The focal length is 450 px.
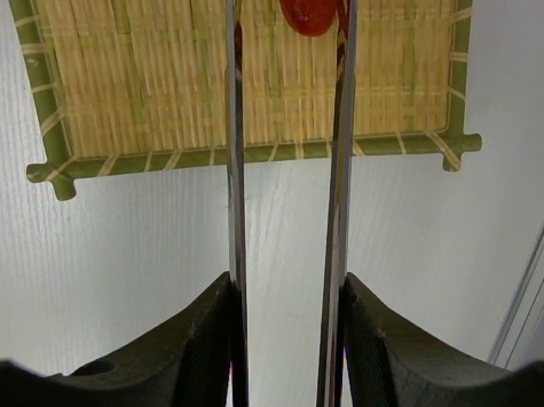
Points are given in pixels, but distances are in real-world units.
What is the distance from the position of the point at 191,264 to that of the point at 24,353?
5.06 inches

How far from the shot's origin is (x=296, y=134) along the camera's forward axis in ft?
0.78

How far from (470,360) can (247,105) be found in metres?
0.18

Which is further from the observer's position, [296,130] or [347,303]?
[296,130]

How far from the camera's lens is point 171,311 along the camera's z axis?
11.31 inches

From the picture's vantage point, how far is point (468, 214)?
277 mm

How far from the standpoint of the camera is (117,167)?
22.8cm

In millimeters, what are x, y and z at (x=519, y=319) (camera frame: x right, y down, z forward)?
(182, 85, 316)

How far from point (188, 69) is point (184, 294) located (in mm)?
138

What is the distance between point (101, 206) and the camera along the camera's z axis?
0.26m

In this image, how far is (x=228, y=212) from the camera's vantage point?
25.9 cm

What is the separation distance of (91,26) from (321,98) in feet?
0.37

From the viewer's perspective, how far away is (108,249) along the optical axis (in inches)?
10.50

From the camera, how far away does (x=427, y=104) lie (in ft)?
0.75

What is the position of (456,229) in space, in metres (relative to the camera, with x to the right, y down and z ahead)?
(0.118, 0.016, 0.280)

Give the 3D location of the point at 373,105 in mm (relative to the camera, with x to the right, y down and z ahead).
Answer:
(53, -51, 232)

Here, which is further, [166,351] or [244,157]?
[244,157]

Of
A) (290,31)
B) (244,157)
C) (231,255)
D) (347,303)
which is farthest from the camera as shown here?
(231,255)

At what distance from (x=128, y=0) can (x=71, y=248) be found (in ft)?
0.46

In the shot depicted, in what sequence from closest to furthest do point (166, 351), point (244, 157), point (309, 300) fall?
point (166, 351) → point (244, 157) → point (309, 300)

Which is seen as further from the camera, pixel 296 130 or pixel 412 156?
pixel 412 156

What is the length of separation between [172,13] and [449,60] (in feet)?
0.45

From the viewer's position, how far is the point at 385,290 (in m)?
0.29
